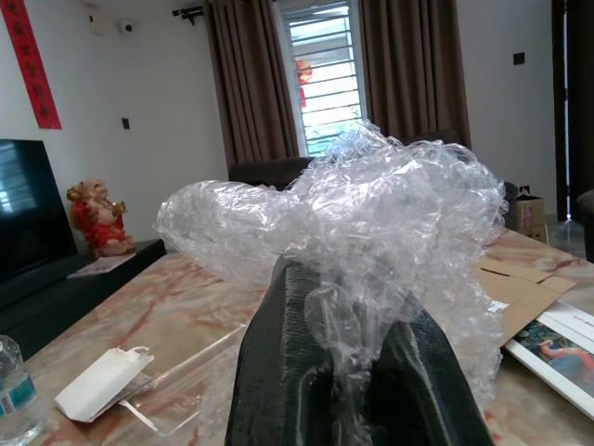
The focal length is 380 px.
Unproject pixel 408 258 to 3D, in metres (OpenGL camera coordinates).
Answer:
(0.022, -0.008, -0.076)

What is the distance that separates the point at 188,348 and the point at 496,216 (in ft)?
1.643

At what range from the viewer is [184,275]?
0.878 meters

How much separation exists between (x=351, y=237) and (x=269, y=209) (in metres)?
0.032

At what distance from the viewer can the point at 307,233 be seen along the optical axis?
0.266 ft

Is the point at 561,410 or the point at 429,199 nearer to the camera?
the point at 429,199

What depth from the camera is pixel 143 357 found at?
1.515 feet

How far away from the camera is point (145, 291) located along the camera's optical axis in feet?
2.673

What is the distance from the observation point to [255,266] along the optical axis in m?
0.106

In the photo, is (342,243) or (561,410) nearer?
(342,243)

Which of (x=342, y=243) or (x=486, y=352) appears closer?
(x=342, y=243)

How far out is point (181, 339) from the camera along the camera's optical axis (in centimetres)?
55.3

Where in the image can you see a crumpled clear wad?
[371,223]

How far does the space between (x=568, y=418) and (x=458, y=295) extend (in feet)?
0.996

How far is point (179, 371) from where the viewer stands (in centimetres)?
46.4

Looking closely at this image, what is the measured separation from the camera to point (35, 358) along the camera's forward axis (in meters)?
0.590

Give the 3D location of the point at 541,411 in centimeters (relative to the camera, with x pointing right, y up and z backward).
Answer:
(20.2, -15.8, -31.1)

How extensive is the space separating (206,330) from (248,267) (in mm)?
502
